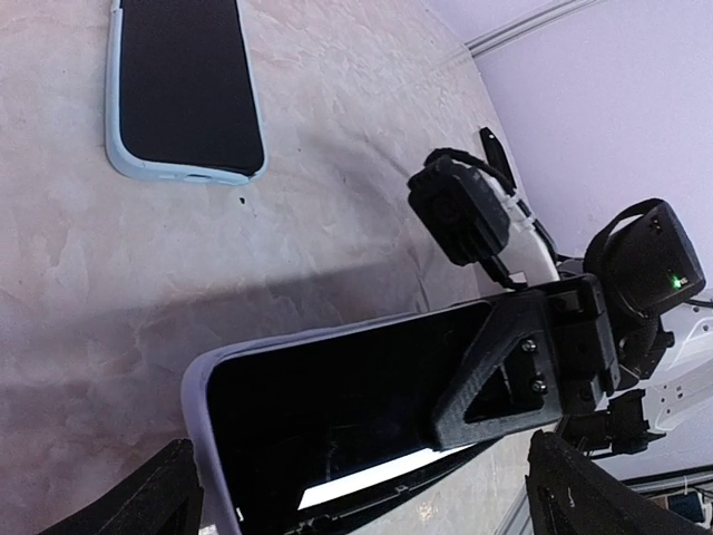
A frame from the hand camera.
i need the depth for point (277, 484)
Roughly is fine. Don't use digits. ten centimetres
i need the depth for point (429, 518)
Roughly is fine. Don't use digits. twenty-one centimetres
i need the depth for point (138, 98)
Roughly is fine. Don't use digits. thirteen centimetres
i need the depth for point (173, 49)
Roughly is fine. Don't use digits. fourteen centimetres
i need the depth for point (301, 258)
Roughly is fine. Don't use digits. nineteen centimetres
i need the depth for point (326, 259)
Roughly is fine. Don't use digits. twenty-one centimetres
